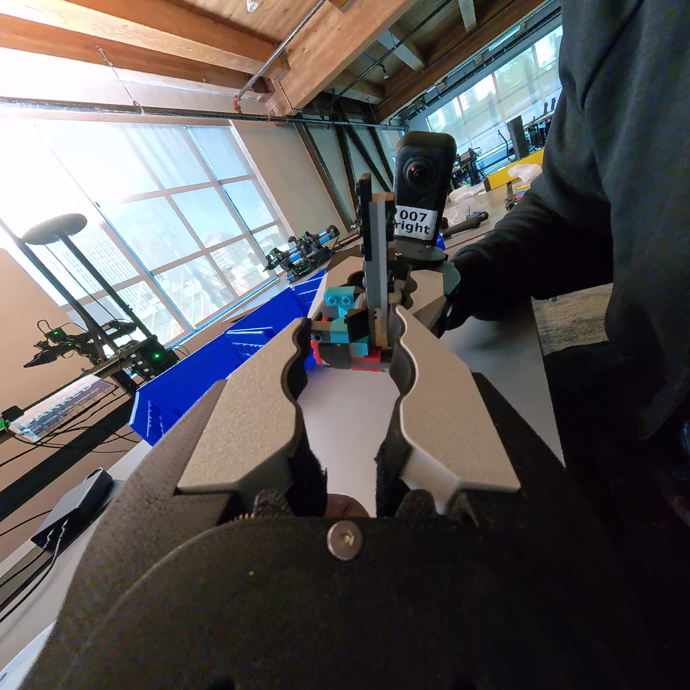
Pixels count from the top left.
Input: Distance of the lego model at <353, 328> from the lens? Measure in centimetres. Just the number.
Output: 14.2
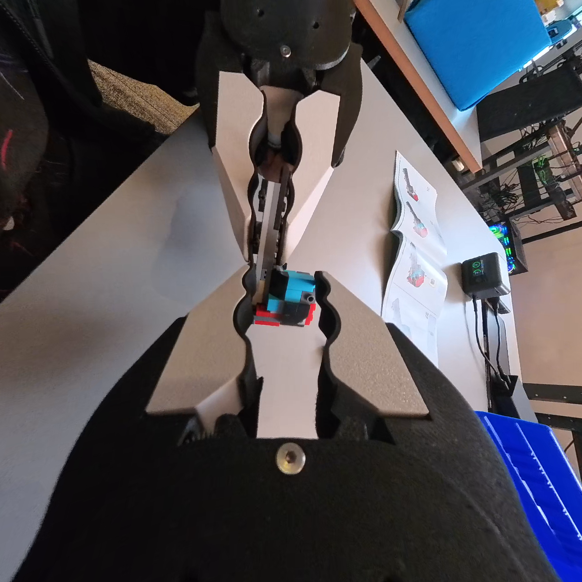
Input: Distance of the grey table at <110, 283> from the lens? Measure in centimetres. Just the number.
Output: 15.8
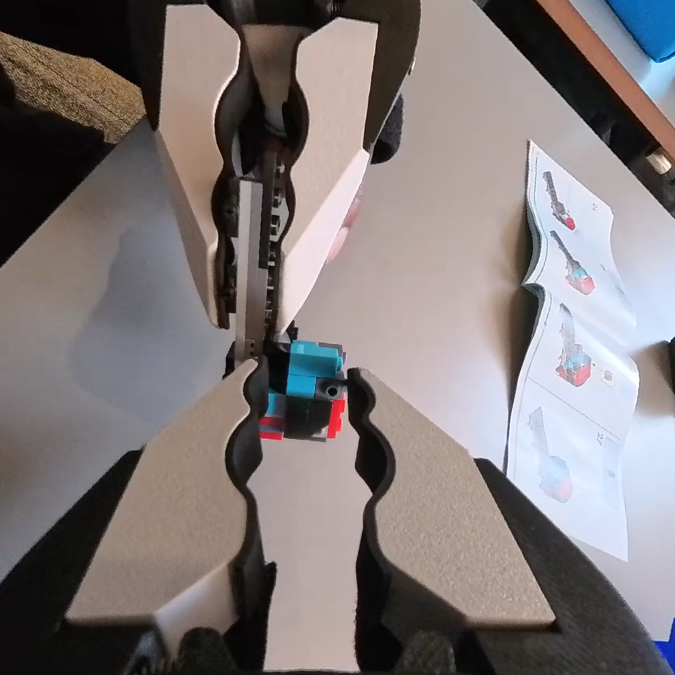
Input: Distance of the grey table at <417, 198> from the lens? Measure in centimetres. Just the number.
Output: 35.4
